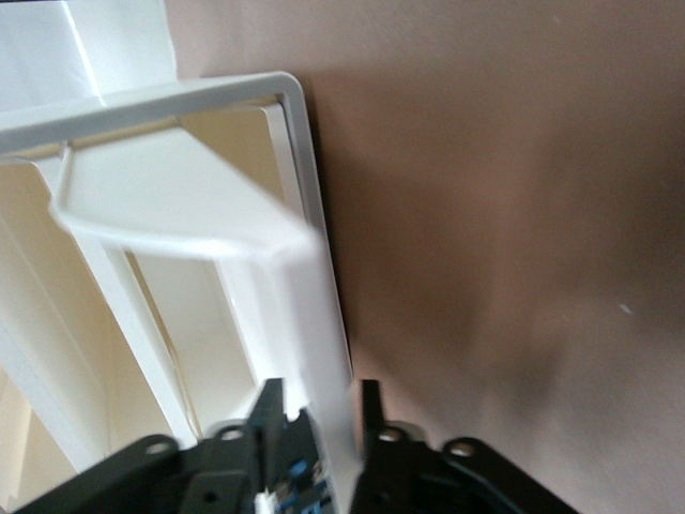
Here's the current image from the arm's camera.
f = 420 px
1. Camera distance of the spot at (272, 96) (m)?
Somewhere near 0.277 metres.
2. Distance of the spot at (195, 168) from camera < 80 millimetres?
no
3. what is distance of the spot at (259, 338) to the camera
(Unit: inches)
12.5 inches, roughly.
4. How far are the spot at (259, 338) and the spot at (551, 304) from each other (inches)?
About 8.7 inches.
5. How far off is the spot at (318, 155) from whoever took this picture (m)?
Roughly 0.303 metres from the viewpoint.
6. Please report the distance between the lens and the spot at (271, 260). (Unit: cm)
About 10.3 centimetres from the camera.
